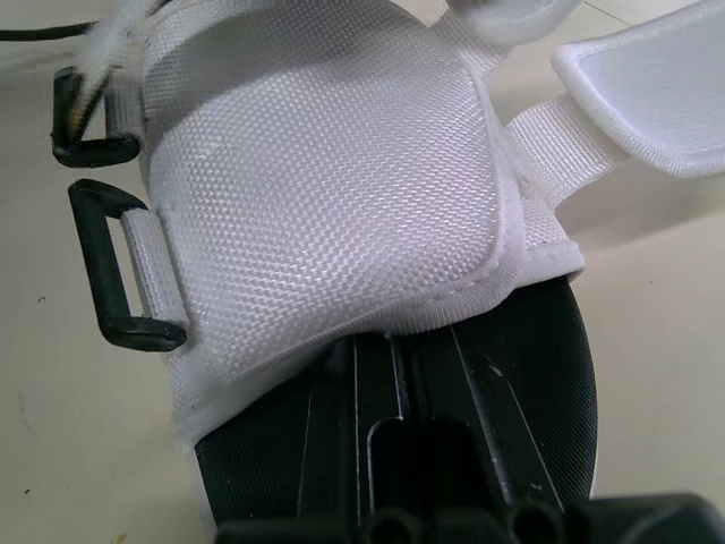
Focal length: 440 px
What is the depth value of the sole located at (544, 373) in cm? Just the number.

9.4

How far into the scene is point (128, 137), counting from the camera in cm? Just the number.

9.9

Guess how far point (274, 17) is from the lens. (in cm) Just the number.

9.9

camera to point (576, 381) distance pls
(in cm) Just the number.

9.6

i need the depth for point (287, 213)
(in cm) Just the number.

7.8

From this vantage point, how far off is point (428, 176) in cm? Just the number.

8.0

